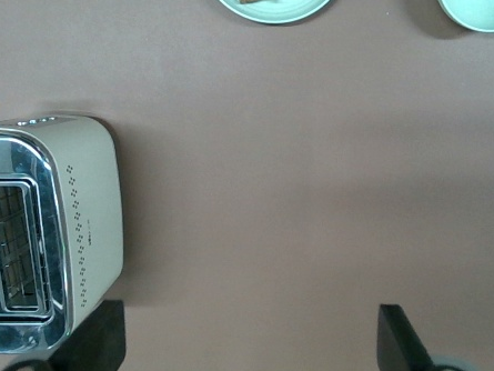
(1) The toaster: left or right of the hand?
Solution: left
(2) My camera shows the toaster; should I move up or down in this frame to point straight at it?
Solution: up
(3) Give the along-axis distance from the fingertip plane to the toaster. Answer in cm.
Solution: 26.8 cm
